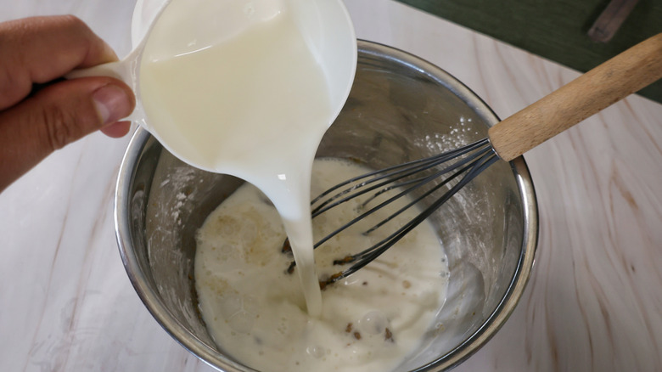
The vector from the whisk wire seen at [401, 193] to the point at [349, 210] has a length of 4.1 inches.
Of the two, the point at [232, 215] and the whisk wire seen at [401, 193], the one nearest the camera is the whisk wire seen at [401, 193].
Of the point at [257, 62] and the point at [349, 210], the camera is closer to the point at [257, 62].
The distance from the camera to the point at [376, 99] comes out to 18.6 inches.
